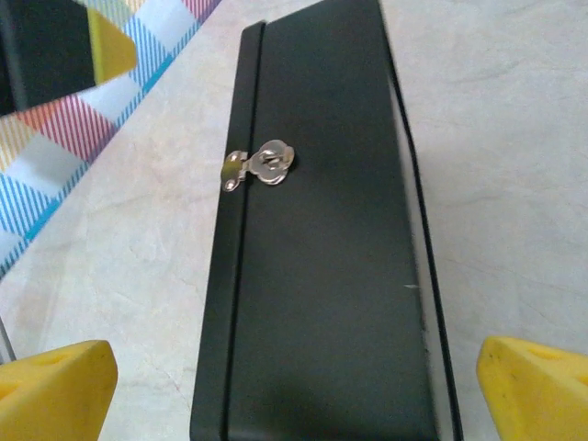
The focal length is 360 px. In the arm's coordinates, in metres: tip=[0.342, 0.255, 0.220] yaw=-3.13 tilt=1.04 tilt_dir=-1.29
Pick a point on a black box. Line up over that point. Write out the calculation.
Black box: pixel (323, 344)
Spot straight below the gripper: (335, 373)
Error right in the image ≈ -0.003 m
Error up in the image ≈ 0.010 m
Image right, in the arm's axes = (cos(yaw), sin(yaw)) = (cos(-3.13), sin(-3.13)) = (-1.000, -0.012)
Image up, in the arm's axes = (-sin(yaw), cos(yaw)) = (0.012, -1.000)
Move = error right × image right + error up × image up = -0.003 × (-1.000, -0.012) + 0.010 × (0.012, -1.000) = (0.003, -0.010) m
Target = tip + move = (0.342, 0.255) + (0.003, -0.010) = (0.345, 0.245) m
Distance to move = √(0.003² + (-0.010)²) = 0.010 m
Lined up already (within 0.02 m)? 0.010 < 0.02, so yes
